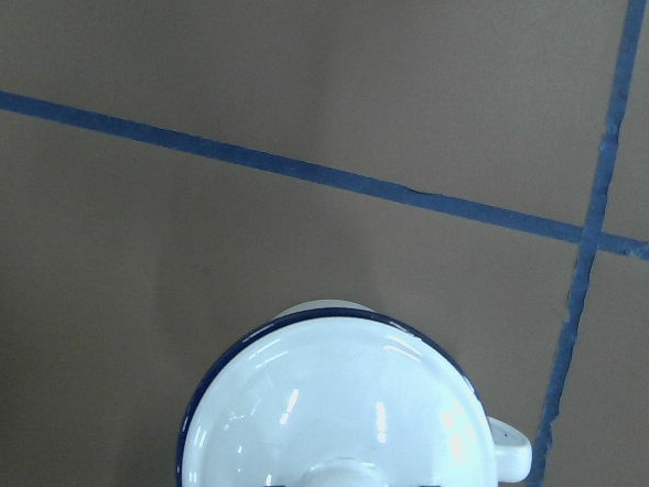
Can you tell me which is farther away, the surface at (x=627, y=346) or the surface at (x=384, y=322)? surface at (x=627, y=346)
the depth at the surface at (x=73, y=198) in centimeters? 27.6
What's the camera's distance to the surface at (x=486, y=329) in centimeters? 28.0
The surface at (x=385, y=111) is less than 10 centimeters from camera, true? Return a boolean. false
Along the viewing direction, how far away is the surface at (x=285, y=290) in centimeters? 27.8
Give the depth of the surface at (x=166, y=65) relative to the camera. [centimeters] 27.7
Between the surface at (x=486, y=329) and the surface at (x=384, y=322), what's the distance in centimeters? 12.8
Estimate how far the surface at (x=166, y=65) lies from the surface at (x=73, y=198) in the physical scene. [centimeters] 8.9
